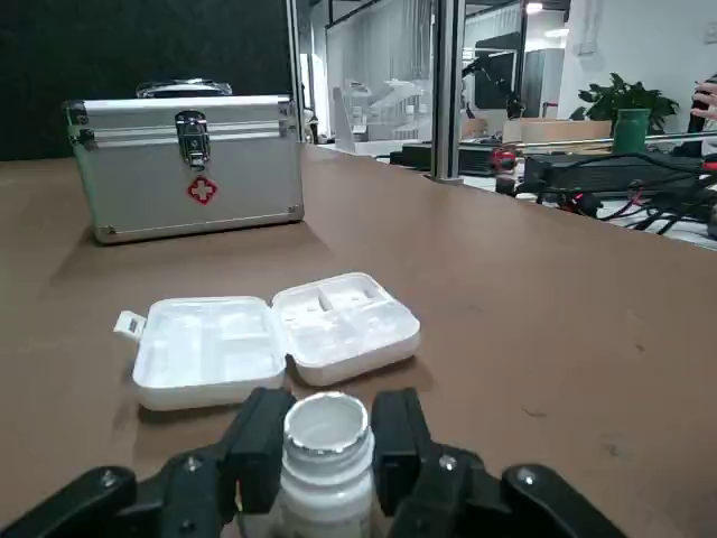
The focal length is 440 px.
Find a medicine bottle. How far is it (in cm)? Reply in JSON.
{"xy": [324, 453], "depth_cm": 11.4}
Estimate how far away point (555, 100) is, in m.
4.160
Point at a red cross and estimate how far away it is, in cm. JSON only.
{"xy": [201, 189], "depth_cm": 51.3}
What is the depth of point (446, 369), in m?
0.250
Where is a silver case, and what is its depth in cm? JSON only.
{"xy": [136, 167], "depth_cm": 48.0}
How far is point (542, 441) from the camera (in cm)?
19.4
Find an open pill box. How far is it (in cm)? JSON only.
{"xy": [268, 336], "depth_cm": 26.4}
